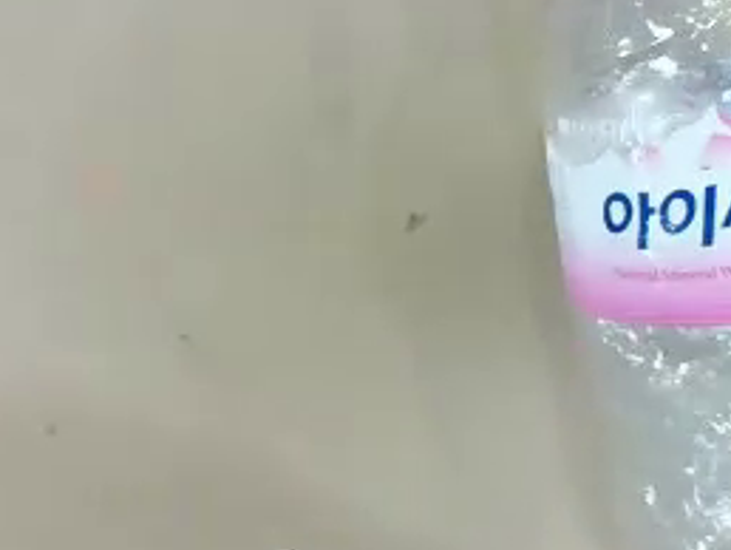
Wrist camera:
Judging by eye, pixel (x=75, y=12) is 0.202 m from the camera.
The bottle at (x=723, y=231) is at a depth of 0.147 m.
Taking depth into account, pixel (x=412, y=265) and the bottle at (x=723, y=231) are 0.075 m apart.
Pixel (x=678, y=171) and pixel (x=284, y=296) differ in depth, and the closer of them is pixel (x=678, y=171).
In camera coordinates, pixel (x=80, y=143) has a depth of 0.210 m.
Looking through the camera, pixel (x=412, y=265) is about 0.208 m away.
Judging by eye, pixel (x=474, y=49) is 0.195 m from the camera.
The picture puts pixel (x=344, y=32) at a depth of 0.197 m.
